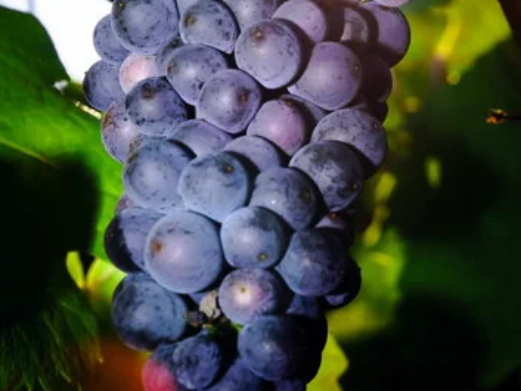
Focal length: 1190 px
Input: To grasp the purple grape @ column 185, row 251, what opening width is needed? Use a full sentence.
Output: To fit around the purple grape @ column 185, row 251, the fingers should spread 1.6 cm.
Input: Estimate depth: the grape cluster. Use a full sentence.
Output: The grape cluster sits 24.4 cm from the camera.
